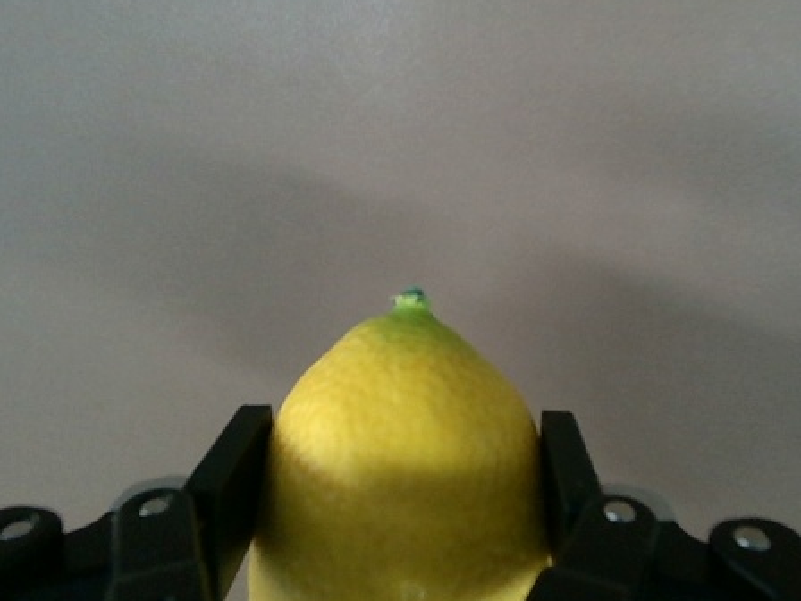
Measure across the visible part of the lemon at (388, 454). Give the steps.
Actual span ≈ 5.4 cm
Opposite edges: (269, 454), (537, 454)
Span in the image = 537 − 269 = 268 px
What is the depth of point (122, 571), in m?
0.09
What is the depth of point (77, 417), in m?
0.32
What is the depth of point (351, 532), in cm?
12.0
